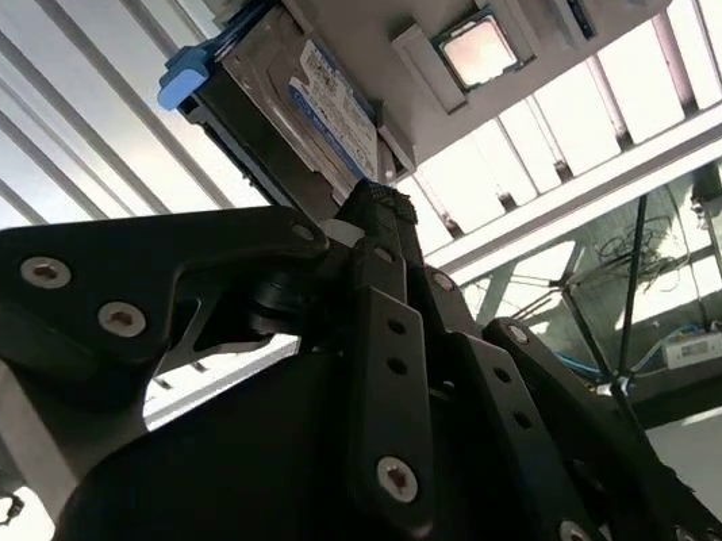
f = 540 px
[INFO] camera-to-point at (116, 23) distance: 29.5 cm
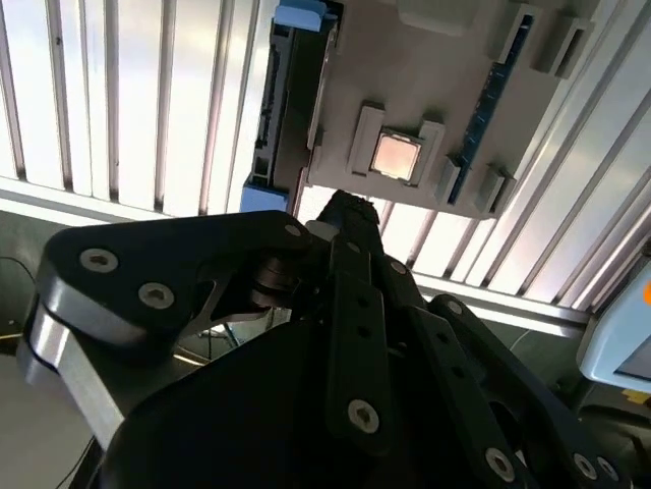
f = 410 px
[INFO] camera-to-point at (505, 369) distance: 10.1 cm
